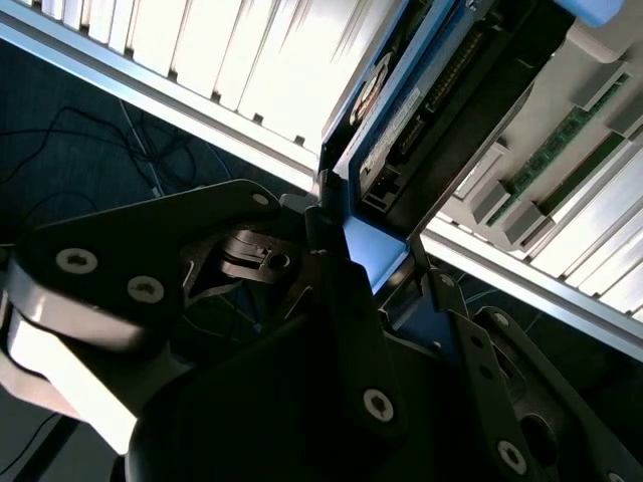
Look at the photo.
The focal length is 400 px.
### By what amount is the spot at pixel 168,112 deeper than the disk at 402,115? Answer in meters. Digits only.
0.223

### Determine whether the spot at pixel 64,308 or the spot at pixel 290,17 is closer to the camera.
spot at pixel 64,308

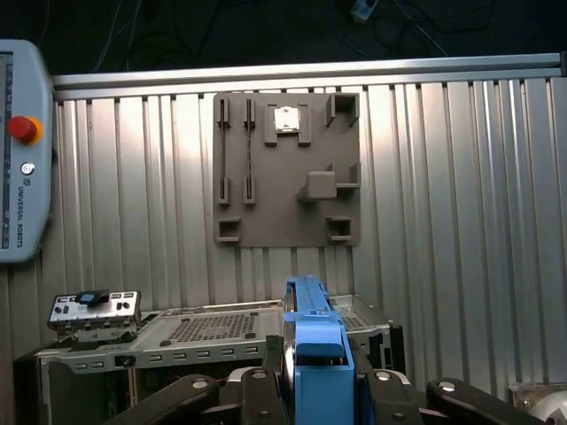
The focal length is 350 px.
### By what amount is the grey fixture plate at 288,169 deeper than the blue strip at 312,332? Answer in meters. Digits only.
0.369

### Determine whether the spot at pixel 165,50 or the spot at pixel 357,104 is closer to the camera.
spot at pixel 357,104

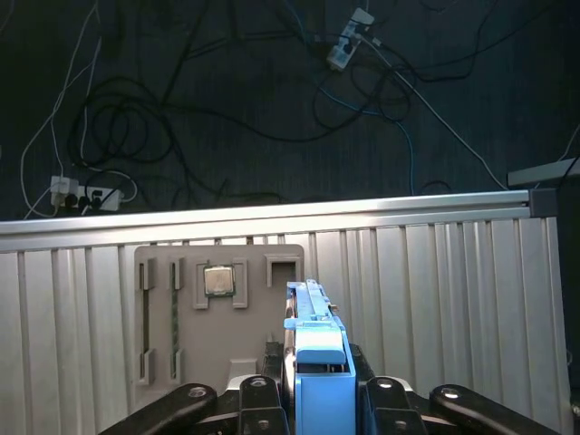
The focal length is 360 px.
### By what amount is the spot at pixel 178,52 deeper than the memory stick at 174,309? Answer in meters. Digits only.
0.844

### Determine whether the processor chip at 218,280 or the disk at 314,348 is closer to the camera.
disk

